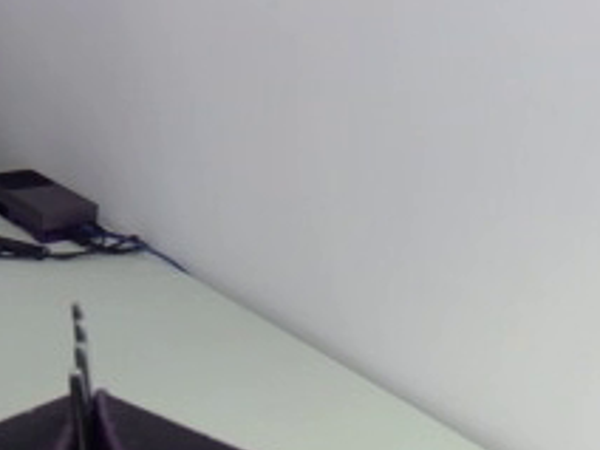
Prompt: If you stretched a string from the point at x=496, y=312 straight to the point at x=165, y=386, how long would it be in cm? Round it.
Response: About 39 cm

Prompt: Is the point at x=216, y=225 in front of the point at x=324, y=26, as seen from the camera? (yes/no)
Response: No

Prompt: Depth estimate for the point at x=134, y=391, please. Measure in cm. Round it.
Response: About 69 cm

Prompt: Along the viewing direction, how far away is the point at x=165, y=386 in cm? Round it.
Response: About 72 cm

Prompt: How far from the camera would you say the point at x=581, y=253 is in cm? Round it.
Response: About 65 cm

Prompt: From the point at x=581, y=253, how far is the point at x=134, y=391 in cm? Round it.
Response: About 52 cm

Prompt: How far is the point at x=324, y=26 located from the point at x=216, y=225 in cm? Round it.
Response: About 35 cm

